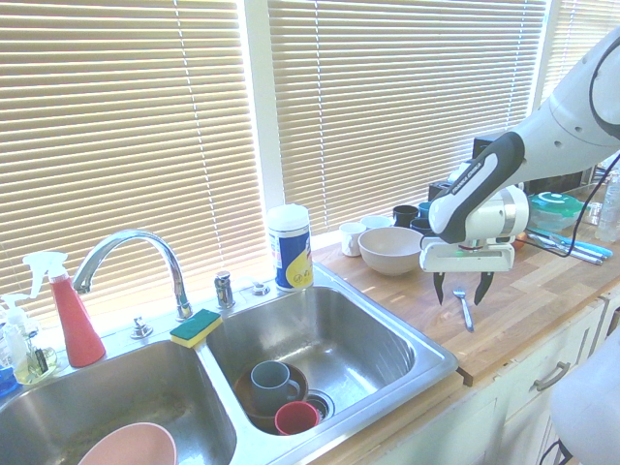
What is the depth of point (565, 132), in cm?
47.2
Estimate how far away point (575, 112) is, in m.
0.451
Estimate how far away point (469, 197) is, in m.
0.606
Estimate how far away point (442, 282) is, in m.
0.875
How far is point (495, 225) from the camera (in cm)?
67.0
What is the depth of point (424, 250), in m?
0.838
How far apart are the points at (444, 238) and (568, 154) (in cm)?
24.7
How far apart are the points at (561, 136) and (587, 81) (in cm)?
6.9
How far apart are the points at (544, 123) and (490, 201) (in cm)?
19.6
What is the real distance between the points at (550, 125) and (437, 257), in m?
0.403
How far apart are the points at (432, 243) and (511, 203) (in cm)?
19.7
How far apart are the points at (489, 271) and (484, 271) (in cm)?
1.0
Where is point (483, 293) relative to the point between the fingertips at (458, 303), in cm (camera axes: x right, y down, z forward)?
4.6, -3.0, -3.0
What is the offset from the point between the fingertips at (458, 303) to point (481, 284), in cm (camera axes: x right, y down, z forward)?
3.7, -5.2, -4.0
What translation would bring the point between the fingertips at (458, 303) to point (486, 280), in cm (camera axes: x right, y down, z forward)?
4.6, -6.1, -4.5
